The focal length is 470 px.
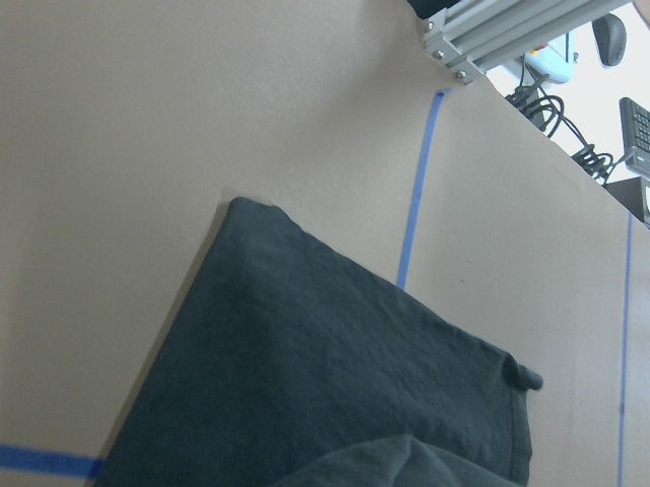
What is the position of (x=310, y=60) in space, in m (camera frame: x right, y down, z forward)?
(-0.011, -0.139, 0.352)

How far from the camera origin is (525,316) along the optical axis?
1.558 feet

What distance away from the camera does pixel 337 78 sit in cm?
36.6

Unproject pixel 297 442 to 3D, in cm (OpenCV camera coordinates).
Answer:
(-1.8, 12.1, 29.1)

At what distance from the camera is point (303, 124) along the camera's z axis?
34.1cm

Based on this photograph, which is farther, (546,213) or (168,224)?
(546,213)

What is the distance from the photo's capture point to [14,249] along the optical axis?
0.229 meters

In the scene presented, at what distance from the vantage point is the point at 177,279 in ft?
0.899

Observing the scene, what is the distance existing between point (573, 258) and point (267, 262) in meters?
0.404

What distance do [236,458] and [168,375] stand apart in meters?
0.062

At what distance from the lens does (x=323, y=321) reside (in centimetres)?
31.9

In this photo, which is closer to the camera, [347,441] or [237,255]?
[237,255]

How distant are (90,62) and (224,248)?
12.7 centimetres

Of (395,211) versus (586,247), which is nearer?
(395,211)

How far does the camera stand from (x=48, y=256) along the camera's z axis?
237mm

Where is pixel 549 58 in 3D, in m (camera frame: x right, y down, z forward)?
(0.338, -0.283, 0.709)

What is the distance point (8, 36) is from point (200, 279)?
6.26 inches

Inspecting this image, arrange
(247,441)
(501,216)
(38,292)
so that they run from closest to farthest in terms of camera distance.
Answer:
(38,292) < (247,441) < (501,216)

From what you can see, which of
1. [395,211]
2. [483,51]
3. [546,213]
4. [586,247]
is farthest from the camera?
[586,247]

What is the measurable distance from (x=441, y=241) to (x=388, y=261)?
0.220ft

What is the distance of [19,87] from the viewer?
23.9 cm

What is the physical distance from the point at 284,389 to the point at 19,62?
0.230 metres

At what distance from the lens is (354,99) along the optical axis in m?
0.374
